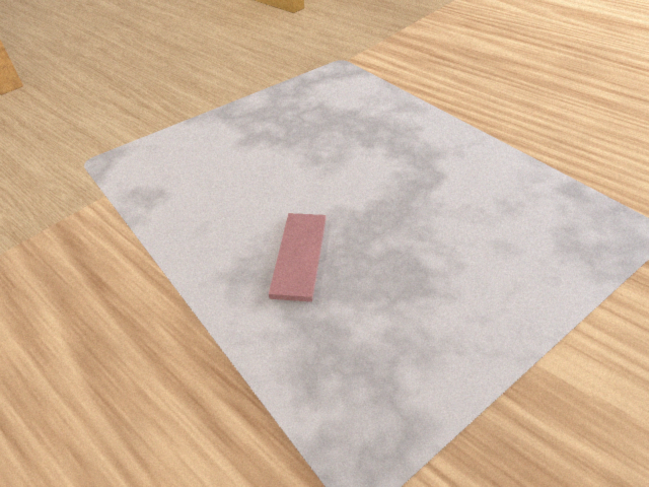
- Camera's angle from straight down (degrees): 45 degrees
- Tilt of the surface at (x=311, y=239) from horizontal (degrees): 0 degrees
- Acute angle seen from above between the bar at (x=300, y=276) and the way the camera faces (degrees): 9 degrees
